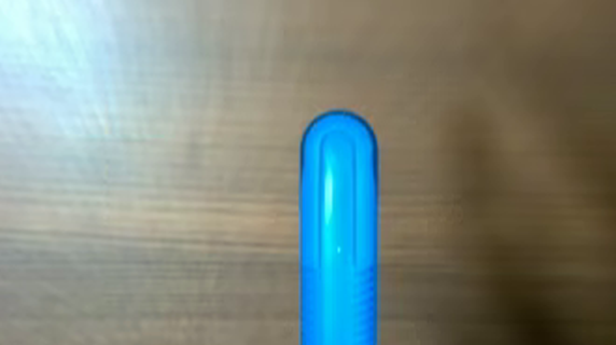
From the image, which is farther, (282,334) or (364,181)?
(282,334)

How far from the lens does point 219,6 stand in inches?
6.11

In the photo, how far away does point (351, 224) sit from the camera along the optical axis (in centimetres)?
8.1

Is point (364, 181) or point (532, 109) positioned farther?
point (532, 109)

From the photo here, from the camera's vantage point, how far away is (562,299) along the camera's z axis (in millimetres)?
160

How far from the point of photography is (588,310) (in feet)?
0.526

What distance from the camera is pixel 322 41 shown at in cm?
15.5

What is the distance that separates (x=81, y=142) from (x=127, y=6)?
36mm

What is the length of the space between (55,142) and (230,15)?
56 millimetres

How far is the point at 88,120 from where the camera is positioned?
161 millimetres

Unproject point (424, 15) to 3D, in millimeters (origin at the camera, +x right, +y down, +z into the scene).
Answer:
(29, -38, 153)

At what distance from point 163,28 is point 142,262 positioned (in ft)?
0.200

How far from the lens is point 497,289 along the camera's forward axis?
0.528 ft

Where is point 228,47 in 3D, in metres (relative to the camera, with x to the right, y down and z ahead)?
(-0.019, -0.031, 0.156)

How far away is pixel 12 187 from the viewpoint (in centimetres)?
16.4

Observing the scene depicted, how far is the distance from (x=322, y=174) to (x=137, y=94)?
92 mm

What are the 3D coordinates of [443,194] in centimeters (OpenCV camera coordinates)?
(3.6, 0.6, 15.9)

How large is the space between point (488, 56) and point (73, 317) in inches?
5.16

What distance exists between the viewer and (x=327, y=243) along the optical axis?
0.265ft

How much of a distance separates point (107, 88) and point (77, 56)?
0.010m
